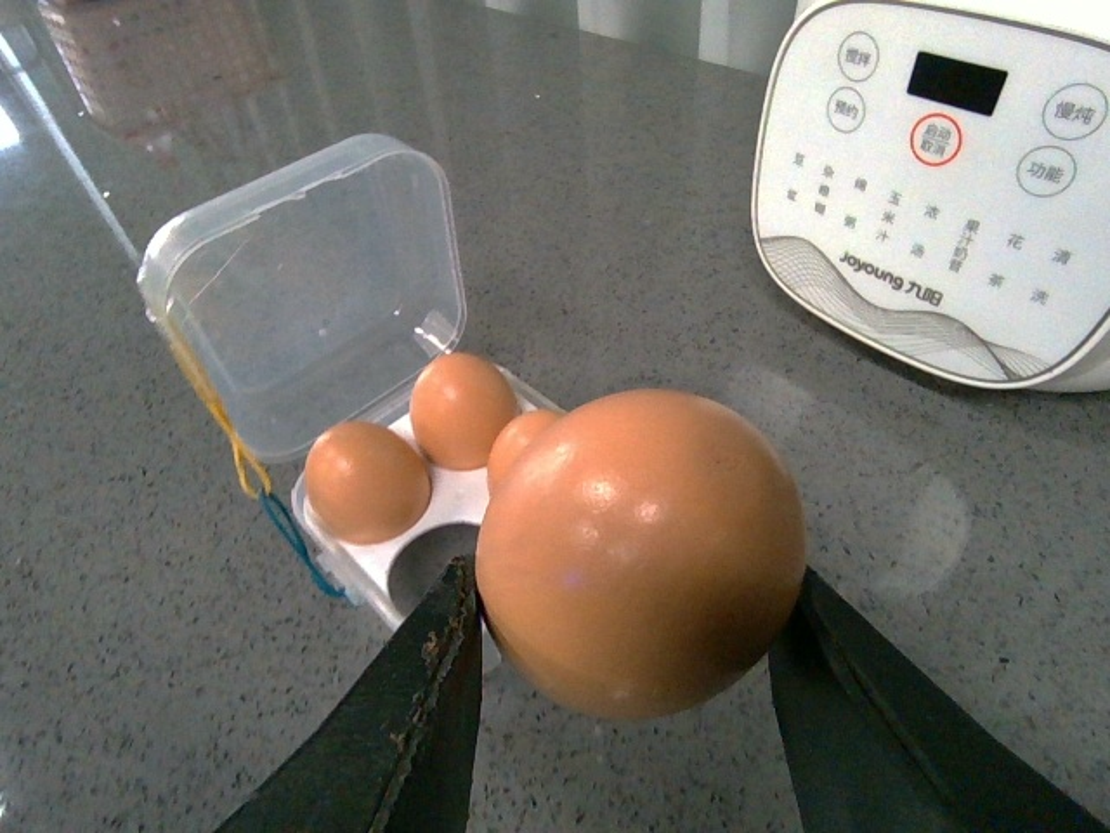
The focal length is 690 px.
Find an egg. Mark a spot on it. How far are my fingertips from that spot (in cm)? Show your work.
Where the fingertips would meet: pixel (610, 580), depth ~ 10.0 cm
Egg: pixel (642, 556), depth ~ 7.8 cm
Forward = object depth - fingertip depth = 7.8 - 10.0 = -2.2 cm
Right of the fingertips ~ 0.2 cm
Down from the fingertips ~ -0.8 cm
Total distance = sqrt(forward**2 + right**2 + down**2) = sqrt((-2.2)**2 + 0.2**2 + (-0.8)**2) = 2.3 cm
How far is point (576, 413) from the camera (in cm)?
9.1
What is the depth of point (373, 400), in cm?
28.0
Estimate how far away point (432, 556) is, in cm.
24.6
